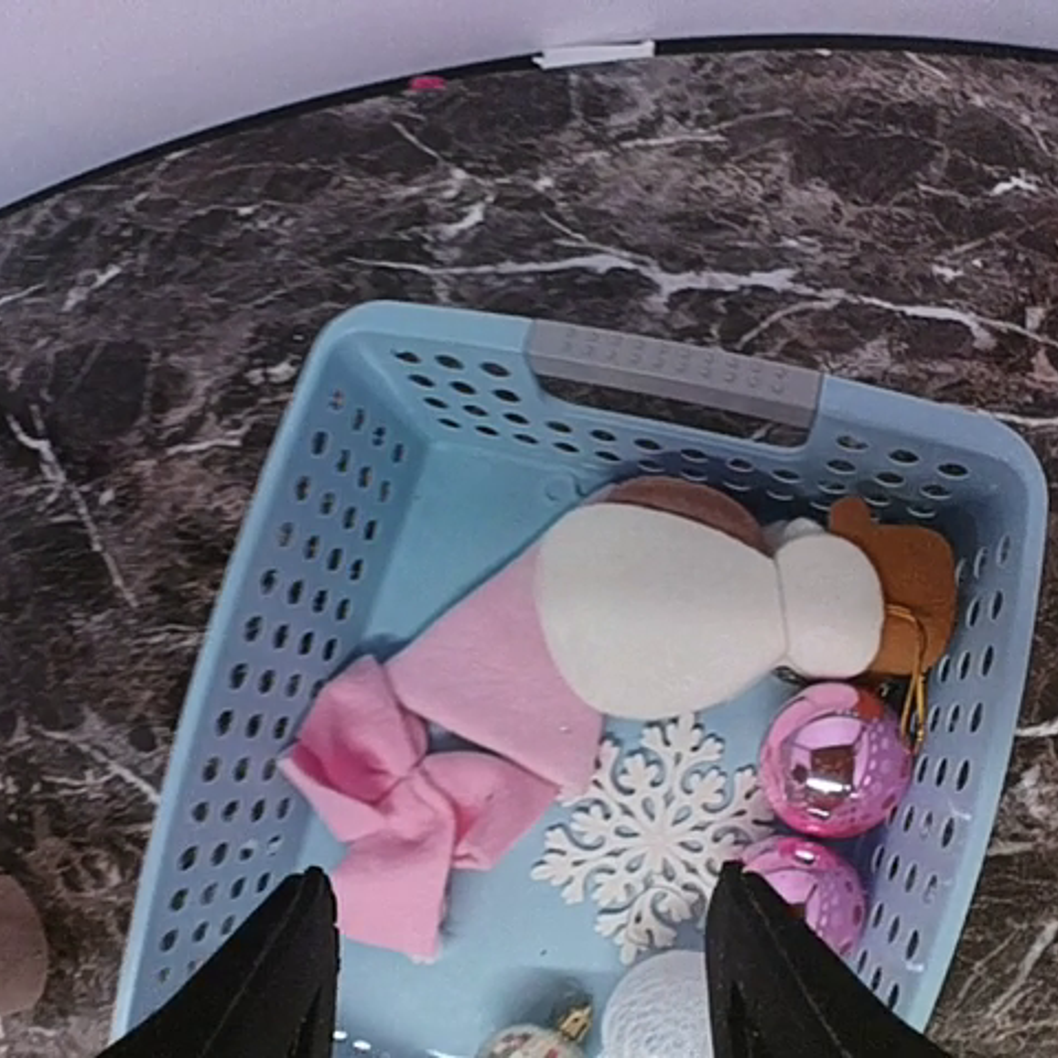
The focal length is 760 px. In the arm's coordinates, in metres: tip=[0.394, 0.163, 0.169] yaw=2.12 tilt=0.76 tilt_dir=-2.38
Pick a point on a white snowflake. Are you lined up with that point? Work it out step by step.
White snowflake: at (651, 836)
Spot straight below the gripper: (616, 817)
Gap right in the picture ≈ 0.012 m
Gap up in the picture ≈ -0.007 m
Picture right, in the arm's axes = (cos(yaw), sin(yaw)) = (cos(2.12), sin(2.12)) = (-0.522, 0.853)
Picture up, in the arm's axes = (-sin(yaw), cos(yaw)) = (-0.853, -0.522)
Move = gap right × picture right + gap up × picture up = 0.012 × (-0.522, 0.853) + (-0.007) × (-0.853, -0.522) = (0.000, 0.014) m
New position = tip + move = (0.394, 0.163) + (0.000, 0.014) = (0.394, 0.177) m
Length of the move = √(0.000² + 0.014²) = 0.014 m
Lined up (within 0.02 m)? 0.014 < 0.02, so yes
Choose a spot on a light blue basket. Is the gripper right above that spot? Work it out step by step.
Light blue basket: at (424, 457)
Spot straight below the gripper: (616, 817)
Gap right in the picture ≈ -0.069 m
Gap up in the picture ≈ 0.131 m
Picture right, in the arm's axes = (cos(yaw), sin(yaw)) = (cos(2.12), sin(2.12)) = (-0.522, 0.853)
Picture up, in the arm's axes = (-sin(yaw), cos(yaw)) = (-0.853, -0.522)
Move = gap right × picture right + gap up × picture up = -0.069 × (-0.522, 0.853) + 0.131 × (-0.853, -0.522) = (-0.076, -0.127) m
New position = tip + move = (0.394, 0.163) + (-0.076, -0.127) = (0.318, 0.036) m
Length of the move = √((-0.076)² + (-0.127)²) = 0.148 m
Lined up (within 0.02 m)? 0.148 ≥ 0.02, so no
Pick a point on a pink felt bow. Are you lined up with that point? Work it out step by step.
Pink felt bow: at (415, 816)
Spot straight below the gripper: (616, 817)
Gap right in the picture ≈ -0.065 m
Gap up in the picture ≈ 0.000 m
Picture right, in the arm's axes = (cos(yaw), sin(yaw)) = (cos(2.12), sin(2.12)) = (-0.522, 0.853)
Picture up, in the arm's axes = (-sin(yaw), cos(yaw)) = (-0.853, -0.522)
Move = gap right × picture right + gap up × picture up = -0.065 × (-0.522, 0.853) + 0.000 × (-0.853, -0.522) = (0.034, -0.055) m
New position = tip + move = (0.394, 0.163) + (0.034, -0.055) = (0.428, 0.108) m
Length of the move = √(0.034² + (-0.055)²) = 0.065 m
Lined up (within 0.02 m)? 0.065 ≥ 0.02, so no
